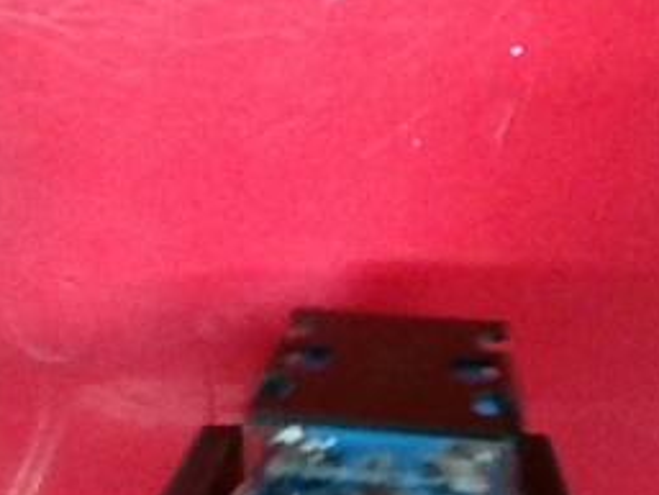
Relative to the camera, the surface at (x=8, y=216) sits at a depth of seventeen centimetres.
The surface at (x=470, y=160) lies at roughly sixteen centimetres from the camera.
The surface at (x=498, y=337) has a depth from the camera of fifteen centimetres.
